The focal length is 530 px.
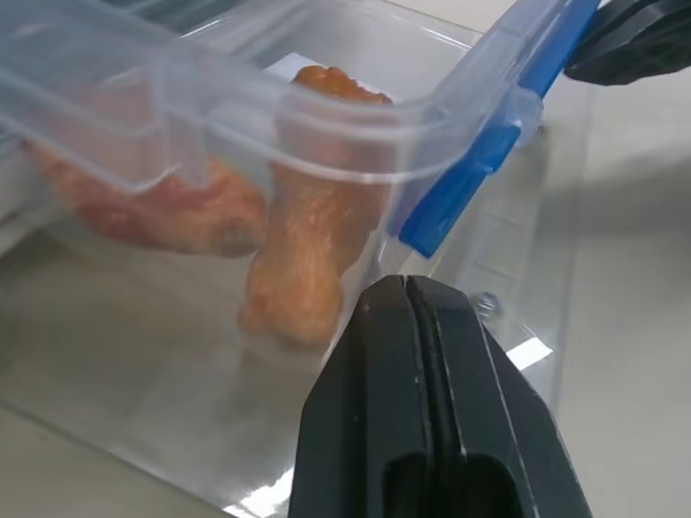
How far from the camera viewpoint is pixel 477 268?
17.8cm

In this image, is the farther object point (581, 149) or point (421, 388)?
point (581, 149)

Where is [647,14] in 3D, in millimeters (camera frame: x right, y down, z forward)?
(104, -85, 176)

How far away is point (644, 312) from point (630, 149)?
98 millimetres

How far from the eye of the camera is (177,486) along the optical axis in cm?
11.6

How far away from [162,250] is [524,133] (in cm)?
10.3

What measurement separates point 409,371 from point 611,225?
169mm

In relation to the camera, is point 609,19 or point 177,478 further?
point 609,19

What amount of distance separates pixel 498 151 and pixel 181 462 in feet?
0.337

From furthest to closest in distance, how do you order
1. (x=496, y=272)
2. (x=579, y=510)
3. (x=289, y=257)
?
(x=496, y=272), (x=289, y=257), (x=579, y=510)

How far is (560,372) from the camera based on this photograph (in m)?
0.153

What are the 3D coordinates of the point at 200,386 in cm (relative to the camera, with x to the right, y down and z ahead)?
(-3.6, 3.2, 13.3)

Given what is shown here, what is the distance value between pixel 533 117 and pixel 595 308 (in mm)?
73

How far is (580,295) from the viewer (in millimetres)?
175

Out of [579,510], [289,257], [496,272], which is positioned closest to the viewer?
[579,510]

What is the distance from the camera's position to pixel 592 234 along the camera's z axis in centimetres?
19.6

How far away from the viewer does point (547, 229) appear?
19.6cm

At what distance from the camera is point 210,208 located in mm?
136

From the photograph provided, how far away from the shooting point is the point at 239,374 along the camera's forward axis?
0.445 feet

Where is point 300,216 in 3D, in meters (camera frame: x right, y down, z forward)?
(-0.009, -0.009, 0.114)

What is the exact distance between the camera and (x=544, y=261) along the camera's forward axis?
0.184 meters
